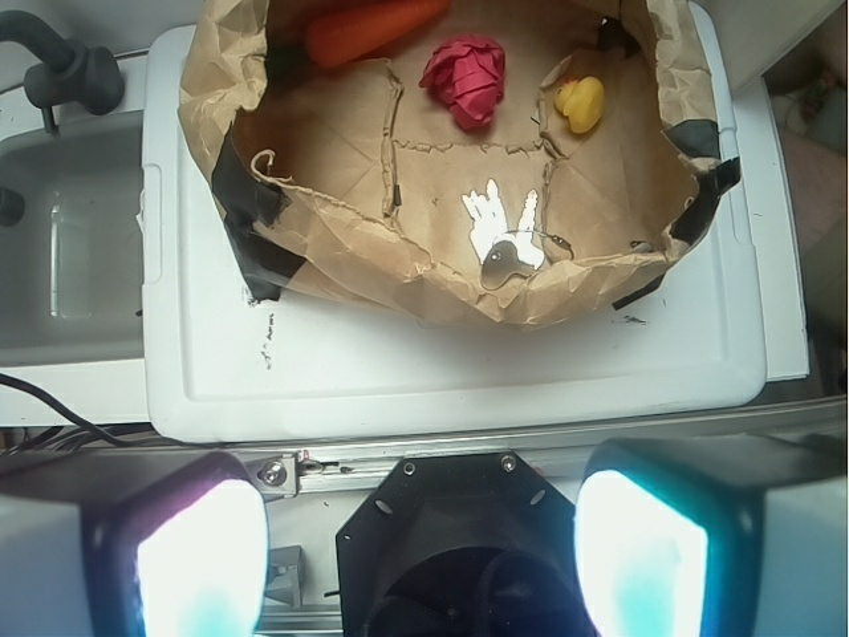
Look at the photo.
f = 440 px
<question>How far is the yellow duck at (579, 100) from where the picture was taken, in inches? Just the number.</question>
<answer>10.5</answer>
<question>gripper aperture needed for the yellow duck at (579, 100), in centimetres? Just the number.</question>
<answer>2.9</answer>
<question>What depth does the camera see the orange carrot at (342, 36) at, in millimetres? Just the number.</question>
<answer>273</answer>
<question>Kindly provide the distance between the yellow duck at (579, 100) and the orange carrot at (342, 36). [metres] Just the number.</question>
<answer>0.156</answer>
